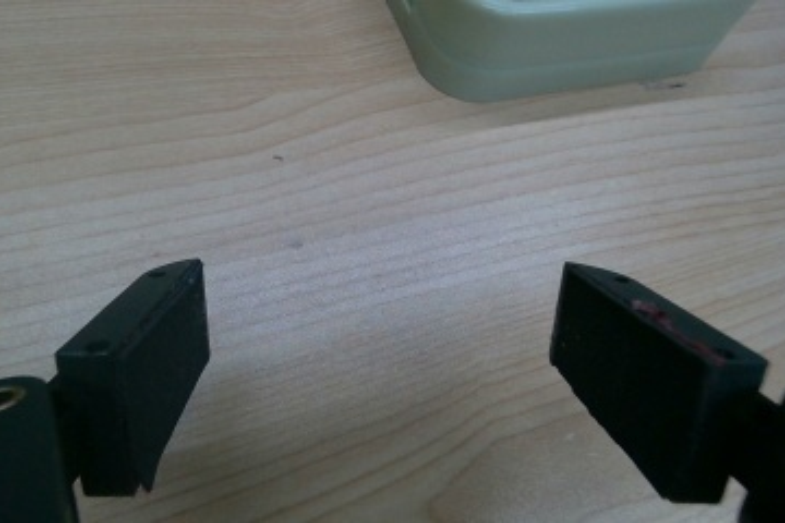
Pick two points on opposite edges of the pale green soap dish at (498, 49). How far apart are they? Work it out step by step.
True size ≈ 11.3 cm
Opposite edges: (411, 51), (711, 51)
Apparent size = 711 − 411 = 300 px
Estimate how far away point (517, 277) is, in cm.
13.6
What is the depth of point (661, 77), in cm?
17.9
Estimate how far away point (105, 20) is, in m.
0.165
